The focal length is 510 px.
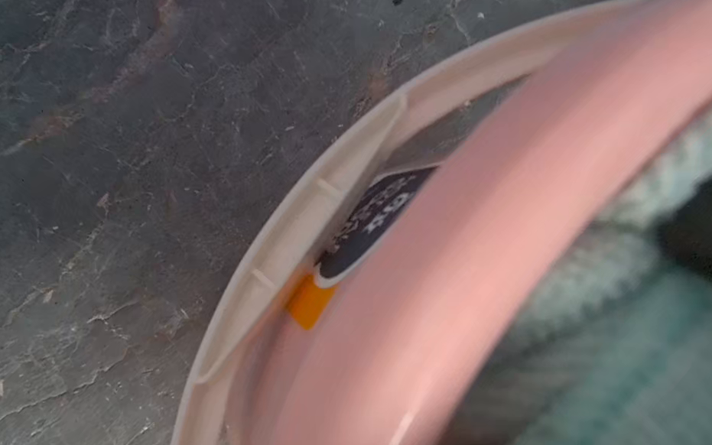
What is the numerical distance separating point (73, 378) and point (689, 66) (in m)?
0.232

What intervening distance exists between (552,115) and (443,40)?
0.253 metres

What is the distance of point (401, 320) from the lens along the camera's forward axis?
0.203 ft

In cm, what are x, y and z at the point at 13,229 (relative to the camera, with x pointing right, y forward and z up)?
(-15.1, 20.7, -0.3)

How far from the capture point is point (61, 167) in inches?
8.61

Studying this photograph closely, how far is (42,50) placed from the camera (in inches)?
8.74

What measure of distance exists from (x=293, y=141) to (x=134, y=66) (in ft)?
0.272

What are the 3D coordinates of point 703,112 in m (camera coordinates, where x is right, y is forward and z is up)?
(0.040, 0.069, 0.012)

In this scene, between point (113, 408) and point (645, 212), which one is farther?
point (113, 408)

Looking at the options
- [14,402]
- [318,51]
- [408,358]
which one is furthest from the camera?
[318,51]

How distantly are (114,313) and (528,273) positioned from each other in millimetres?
206

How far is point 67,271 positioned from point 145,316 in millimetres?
39

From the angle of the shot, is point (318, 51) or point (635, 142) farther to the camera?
point (318, 51)

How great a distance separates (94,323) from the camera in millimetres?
215

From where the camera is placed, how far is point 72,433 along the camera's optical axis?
0.206 m

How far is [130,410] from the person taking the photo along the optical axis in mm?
216

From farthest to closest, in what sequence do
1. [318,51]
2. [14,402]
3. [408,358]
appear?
1. [318,51]
2. [14,402]
3. [408,358]

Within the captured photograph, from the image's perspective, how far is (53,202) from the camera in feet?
0.706

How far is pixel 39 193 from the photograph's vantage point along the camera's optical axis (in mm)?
214

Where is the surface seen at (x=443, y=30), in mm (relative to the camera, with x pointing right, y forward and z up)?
(45, 307, 98)

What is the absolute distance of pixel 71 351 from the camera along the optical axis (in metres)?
0.210

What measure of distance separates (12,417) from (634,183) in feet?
0.781
